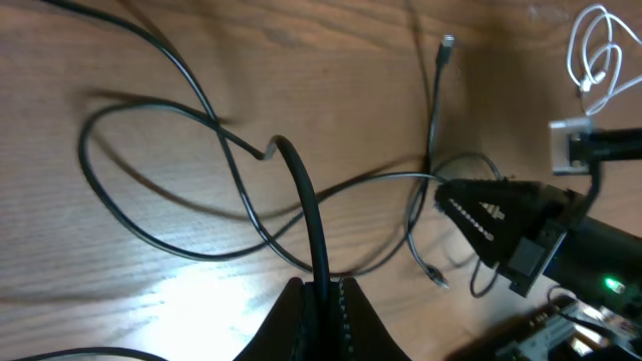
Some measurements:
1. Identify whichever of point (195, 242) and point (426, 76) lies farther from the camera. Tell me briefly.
Point (426, 76) is further away.
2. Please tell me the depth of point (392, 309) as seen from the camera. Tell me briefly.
I'd estimate 35.3 centimeters.
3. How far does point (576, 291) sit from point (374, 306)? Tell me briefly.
Roughly 17.5 centimeters.
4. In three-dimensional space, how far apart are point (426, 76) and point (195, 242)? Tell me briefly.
Looks like 25.0 centimeters.
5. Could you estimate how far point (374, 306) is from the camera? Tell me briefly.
Depth: 33.9 centimeters.
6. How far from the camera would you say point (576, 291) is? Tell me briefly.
I'd estimate 23.2 centimeters.
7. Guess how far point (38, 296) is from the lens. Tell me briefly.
19.8 centimeters or so.
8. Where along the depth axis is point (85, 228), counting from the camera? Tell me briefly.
Close to 20.2 centimeters.
